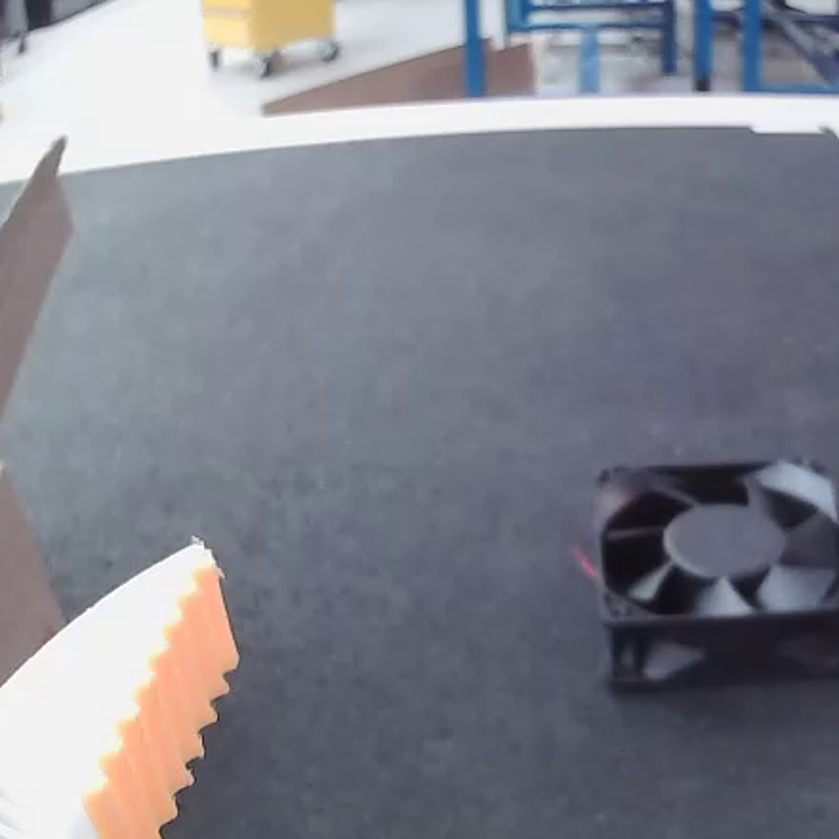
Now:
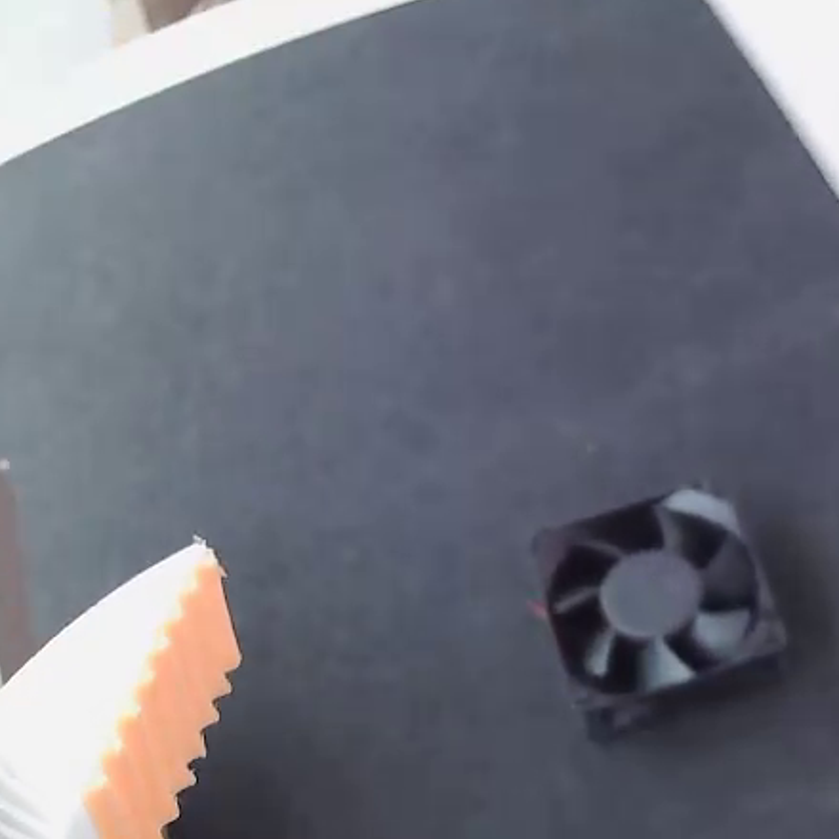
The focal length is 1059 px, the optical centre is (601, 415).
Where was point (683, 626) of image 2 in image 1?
[755, 573]
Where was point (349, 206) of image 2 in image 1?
[484, 246]
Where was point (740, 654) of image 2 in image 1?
[818, 606]
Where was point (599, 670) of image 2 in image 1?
[645, 595]
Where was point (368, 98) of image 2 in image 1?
[525, 181]
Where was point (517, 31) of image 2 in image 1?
[682, 164]
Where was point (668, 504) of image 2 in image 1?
[759, 477]
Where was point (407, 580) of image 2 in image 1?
[445, 515]
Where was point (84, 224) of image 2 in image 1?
[214, 214]
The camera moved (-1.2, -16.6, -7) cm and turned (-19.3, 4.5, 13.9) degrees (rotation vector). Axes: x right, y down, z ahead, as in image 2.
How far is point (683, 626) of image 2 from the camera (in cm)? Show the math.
Same point in image 1: (755, 573)
Lens distortion: small
Without the rotation = (755, 573) rotated by (19.3, -4.5, -13.9) degrees = (662, 184)
Disparity in y = 184 - 626 = -442 px
Pixels from centre = 184 - 415 = -231 px
Depth = (focal length * move down - pixels from centre * move ahead) / disparity = (1059 * (-16.6) - (-231) * (-7)) / (-442) = (-17579.4 - 1617) / (-442) = -19196.4 / (-442) = 43.4 cm
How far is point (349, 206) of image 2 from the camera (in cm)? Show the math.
Same point in image 1: (484, 246)
Lens distortion: too large to triangulate
Depth: about 68.7 cm
